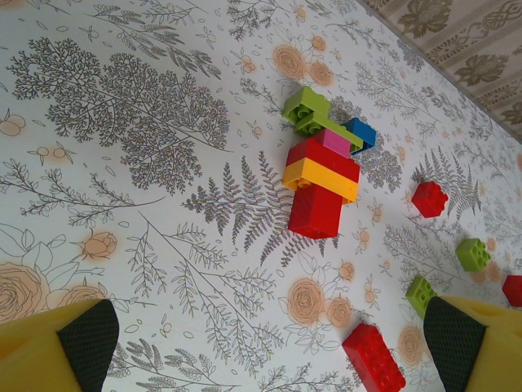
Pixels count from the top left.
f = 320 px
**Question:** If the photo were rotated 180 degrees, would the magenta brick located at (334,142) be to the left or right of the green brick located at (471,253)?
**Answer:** right

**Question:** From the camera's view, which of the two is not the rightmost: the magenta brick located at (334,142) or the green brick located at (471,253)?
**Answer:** the magenta brick

